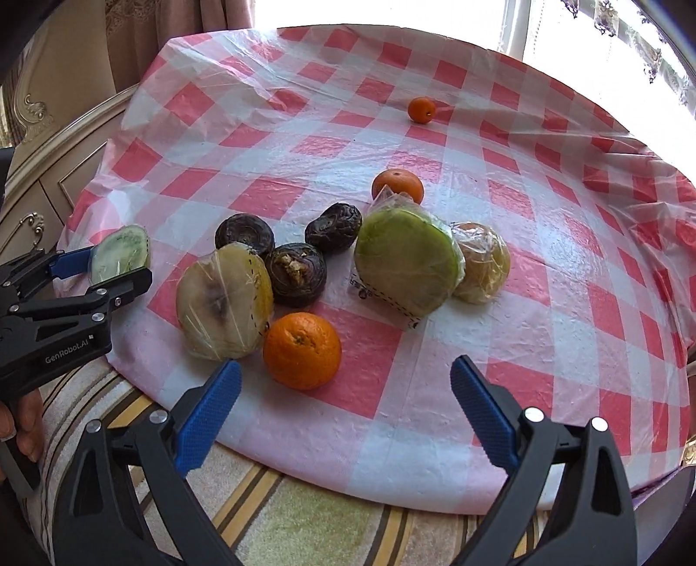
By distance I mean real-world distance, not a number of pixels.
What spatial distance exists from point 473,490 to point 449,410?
4.9cm

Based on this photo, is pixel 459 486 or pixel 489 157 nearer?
pixel 459 486

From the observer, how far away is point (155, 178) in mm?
250

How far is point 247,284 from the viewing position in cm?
12.7

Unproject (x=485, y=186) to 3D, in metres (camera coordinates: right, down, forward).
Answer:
(0.152, -0.109, 0.252)

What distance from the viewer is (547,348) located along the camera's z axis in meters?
0.145

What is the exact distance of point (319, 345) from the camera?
0.115m

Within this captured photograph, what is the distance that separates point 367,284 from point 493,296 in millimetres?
85

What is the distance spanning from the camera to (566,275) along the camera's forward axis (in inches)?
7.27

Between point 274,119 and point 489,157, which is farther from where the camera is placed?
point 274,119

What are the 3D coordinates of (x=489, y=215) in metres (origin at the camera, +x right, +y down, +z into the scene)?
(0.135, -0.067, 0.222)

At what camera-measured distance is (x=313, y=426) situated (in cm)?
12.0

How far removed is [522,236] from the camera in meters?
0.209

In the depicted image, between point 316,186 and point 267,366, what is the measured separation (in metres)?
0.171

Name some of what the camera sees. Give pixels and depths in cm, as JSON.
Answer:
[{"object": "striped cushion", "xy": [303, 514], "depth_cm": 8.8}, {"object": "wrapped brownish fruit", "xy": [480, 261], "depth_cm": 15.1}]

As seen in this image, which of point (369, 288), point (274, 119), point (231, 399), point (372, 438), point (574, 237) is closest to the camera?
point (231, 399)

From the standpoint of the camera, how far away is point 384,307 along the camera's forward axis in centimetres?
16.2

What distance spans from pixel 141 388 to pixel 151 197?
0.219 meters
